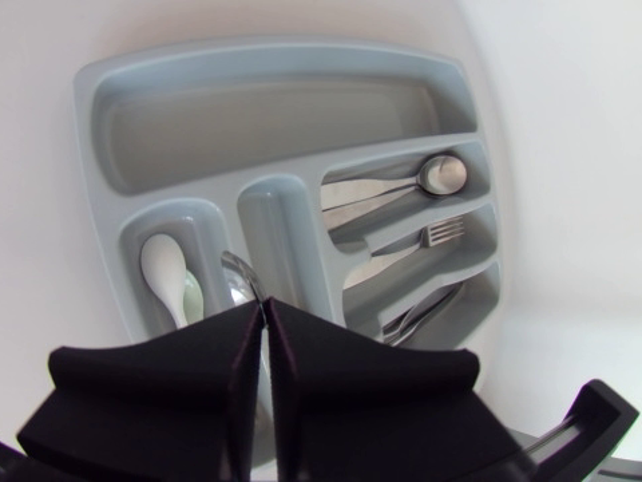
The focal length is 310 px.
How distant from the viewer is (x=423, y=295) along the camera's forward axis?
27.5cm

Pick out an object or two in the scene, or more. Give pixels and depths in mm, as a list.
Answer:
- grey organizer (253,66): 175 mm
- white spoon (163,268): 162 mm
- metal spoon (440,170): 295 mm

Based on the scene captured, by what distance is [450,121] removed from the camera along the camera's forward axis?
0.989 ft

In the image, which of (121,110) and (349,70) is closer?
(121,110)

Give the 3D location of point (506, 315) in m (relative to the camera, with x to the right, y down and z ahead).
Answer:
(0.420, 0.166, 0.576)

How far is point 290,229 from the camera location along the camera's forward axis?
0.625 feet

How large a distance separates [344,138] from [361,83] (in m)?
0.065

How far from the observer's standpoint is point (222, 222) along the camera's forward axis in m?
0.153

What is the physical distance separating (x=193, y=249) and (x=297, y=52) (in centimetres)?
14.6

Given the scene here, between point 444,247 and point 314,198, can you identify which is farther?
point 444,247

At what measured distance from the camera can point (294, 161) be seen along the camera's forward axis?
16.8 cm

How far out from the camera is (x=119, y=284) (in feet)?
0.426

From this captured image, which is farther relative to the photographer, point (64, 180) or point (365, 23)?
point (365, 23)

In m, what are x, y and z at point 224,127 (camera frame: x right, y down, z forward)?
(-0.063, -0.076, 0.186)

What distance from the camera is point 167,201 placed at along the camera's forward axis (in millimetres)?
137

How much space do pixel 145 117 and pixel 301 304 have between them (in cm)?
16.2

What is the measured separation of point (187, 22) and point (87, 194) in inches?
5.94

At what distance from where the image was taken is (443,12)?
38.0cm
